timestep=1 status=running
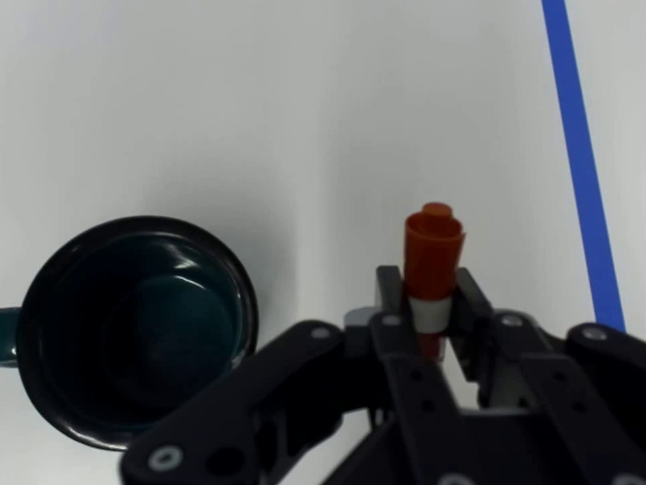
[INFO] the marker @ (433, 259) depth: 14.8 centimetres
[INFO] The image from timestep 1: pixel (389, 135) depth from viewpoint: 37.7 centimetres
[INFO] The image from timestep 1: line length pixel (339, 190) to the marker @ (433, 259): 21.6 centimetres
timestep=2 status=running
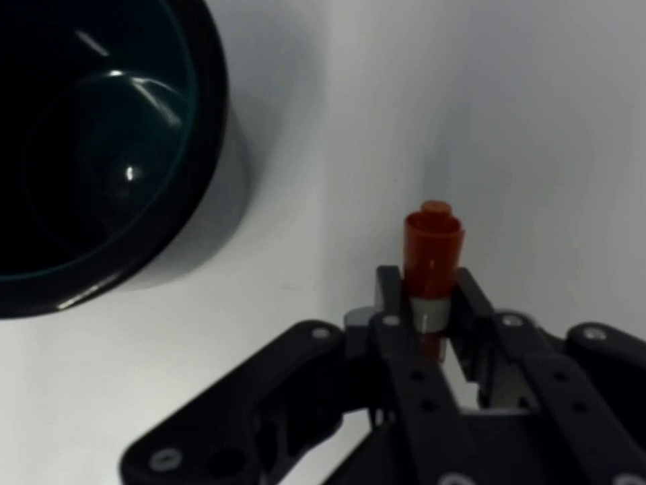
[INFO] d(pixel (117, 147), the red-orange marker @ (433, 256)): 13.6 centimetres
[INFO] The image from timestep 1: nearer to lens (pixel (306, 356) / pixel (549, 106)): Pixel (306, 356)
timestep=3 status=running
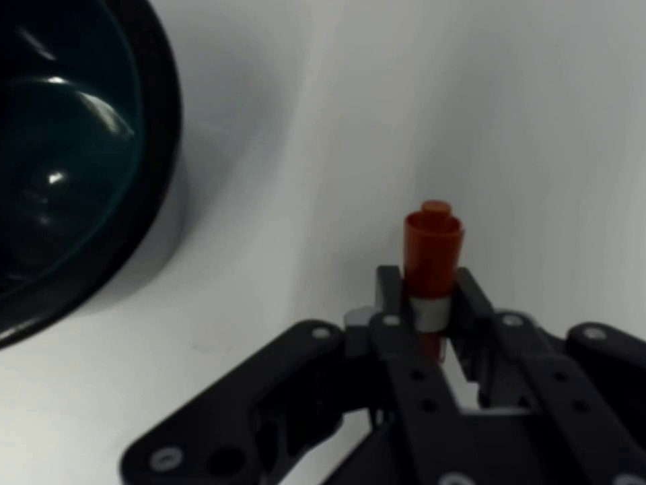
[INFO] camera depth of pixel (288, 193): 21.3 centimetres
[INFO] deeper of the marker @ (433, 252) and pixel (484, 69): Pixel (484, 69)
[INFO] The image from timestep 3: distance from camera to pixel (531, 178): 23.8 centimetres
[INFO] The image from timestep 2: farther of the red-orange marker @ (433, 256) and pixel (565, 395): The red-orange marker @ (433, 256)
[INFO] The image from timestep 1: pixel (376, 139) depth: 37.4 centimetres
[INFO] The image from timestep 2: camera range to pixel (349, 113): 22.1 centimetres
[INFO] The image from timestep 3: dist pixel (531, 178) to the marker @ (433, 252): 11.8 centimetres
